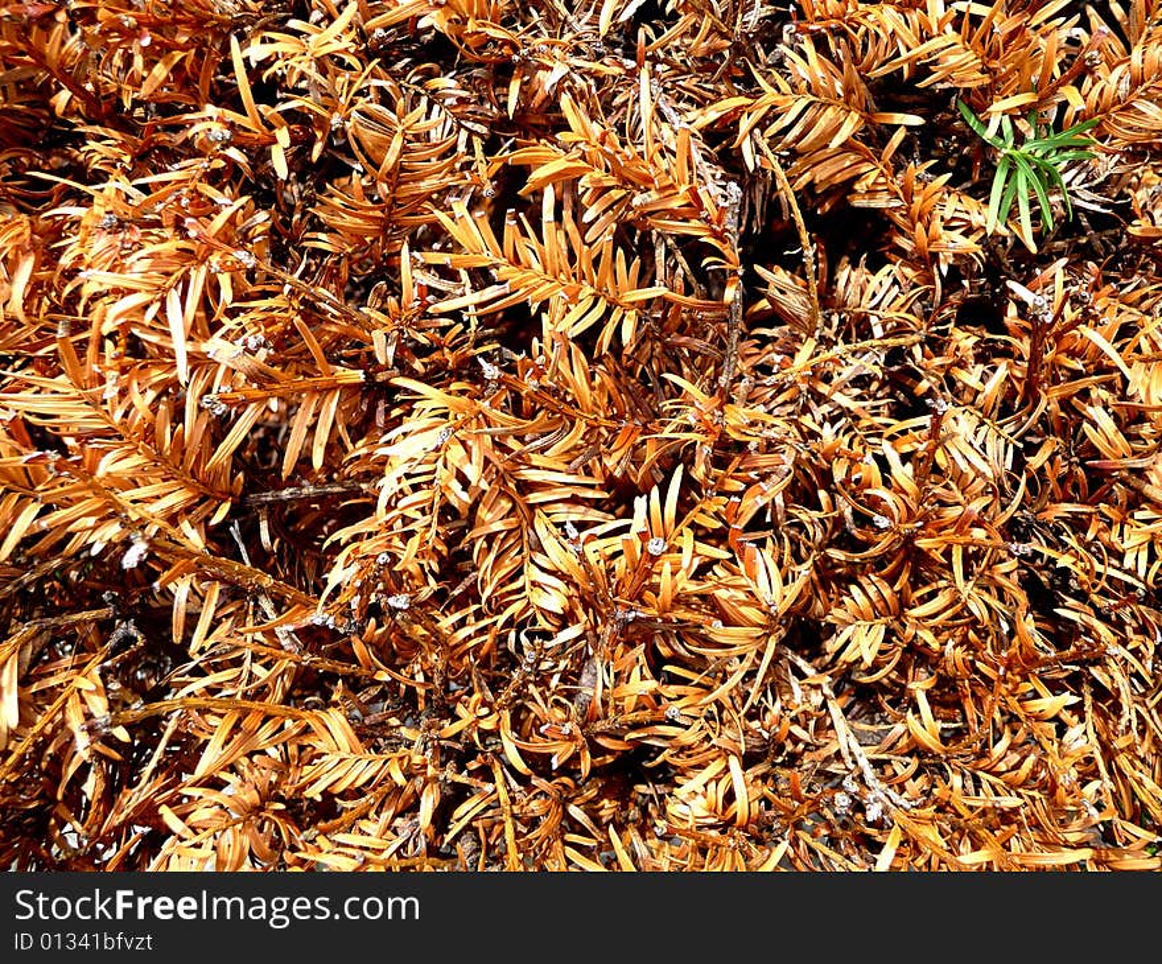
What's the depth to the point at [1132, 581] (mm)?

384

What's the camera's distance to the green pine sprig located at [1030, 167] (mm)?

382

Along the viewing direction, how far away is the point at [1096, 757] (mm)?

386

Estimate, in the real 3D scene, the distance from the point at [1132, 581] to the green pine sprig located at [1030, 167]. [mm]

149

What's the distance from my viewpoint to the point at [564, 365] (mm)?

361

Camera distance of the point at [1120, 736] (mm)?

389

